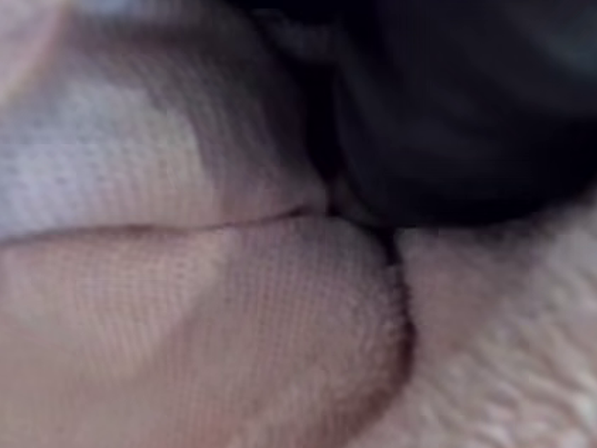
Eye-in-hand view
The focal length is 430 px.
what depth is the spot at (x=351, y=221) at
0.073m.
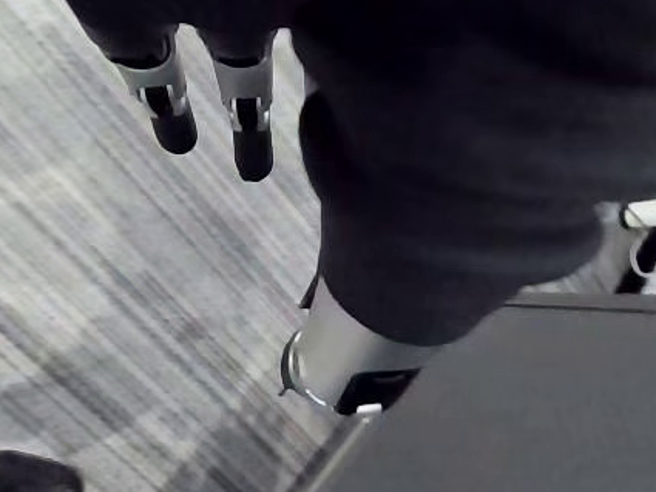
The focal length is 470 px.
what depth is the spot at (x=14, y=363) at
0.494m.
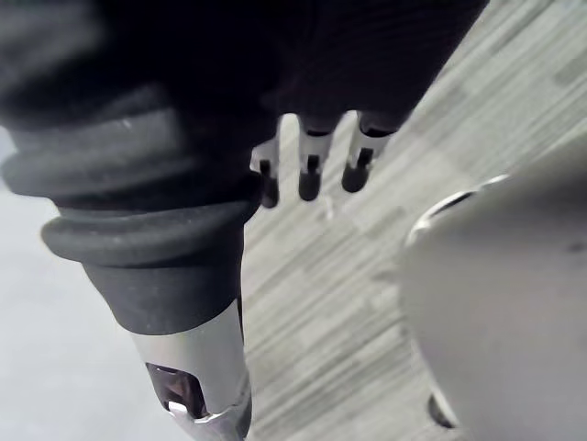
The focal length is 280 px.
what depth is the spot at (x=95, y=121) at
0.040m.
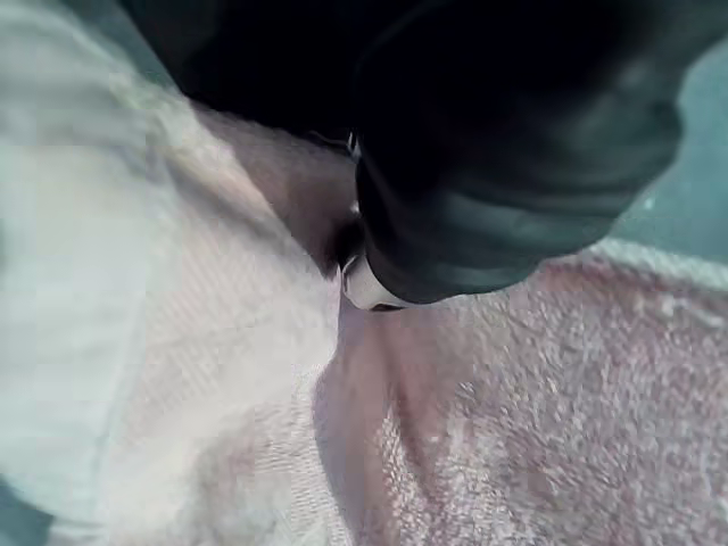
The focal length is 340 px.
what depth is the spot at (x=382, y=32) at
0.064m.
